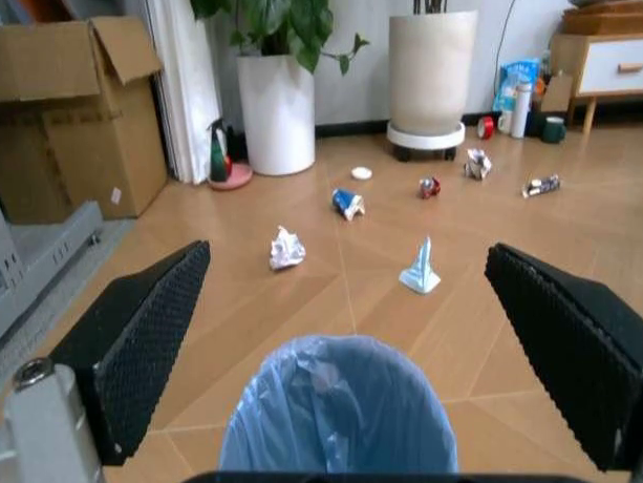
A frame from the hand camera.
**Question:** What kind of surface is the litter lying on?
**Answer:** It's lying on a light brown, wood-look floor indoors.

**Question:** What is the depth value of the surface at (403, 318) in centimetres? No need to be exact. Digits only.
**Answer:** 86

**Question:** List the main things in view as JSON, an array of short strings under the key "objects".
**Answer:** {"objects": ["cardboard box", "potted plant", "plant pots", "lined bin", "crumpled paper", "crushed cans", "folded tissue or paper", "white round lid-like disc", "white drawer unit with wooden legs", "black gripper fingers"]}

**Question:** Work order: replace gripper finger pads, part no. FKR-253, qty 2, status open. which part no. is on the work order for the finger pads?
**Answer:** FKR-253

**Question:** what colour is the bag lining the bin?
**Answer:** Light blue

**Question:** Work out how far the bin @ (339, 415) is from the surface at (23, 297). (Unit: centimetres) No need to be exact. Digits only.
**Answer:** 93

